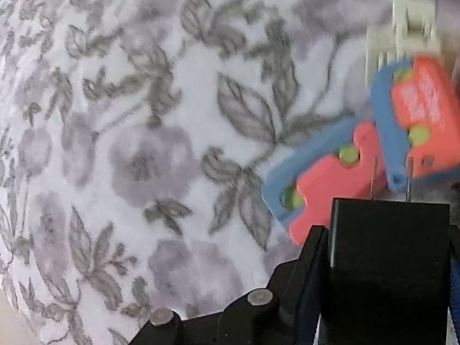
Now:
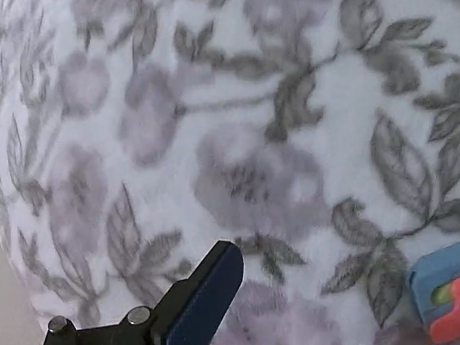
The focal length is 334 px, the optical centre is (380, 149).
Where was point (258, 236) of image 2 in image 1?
[158, 202]
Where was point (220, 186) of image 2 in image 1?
[127, 177]
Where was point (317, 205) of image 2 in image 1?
[190, 163]
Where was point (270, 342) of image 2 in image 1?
[187, 291]
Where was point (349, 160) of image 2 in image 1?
[204, 119]
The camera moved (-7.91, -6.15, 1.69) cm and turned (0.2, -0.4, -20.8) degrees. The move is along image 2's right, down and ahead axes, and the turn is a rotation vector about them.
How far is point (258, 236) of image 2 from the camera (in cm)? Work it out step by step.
Match in image 1: (158, 202)
Lens distortion: too large to triangulate
Depth: about 15.7 cm
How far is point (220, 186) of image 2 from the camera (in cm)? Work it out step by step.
Match in image 1: (127, 177)
Lens distortion: too large to triangulate
Depth: about 16.0 cm
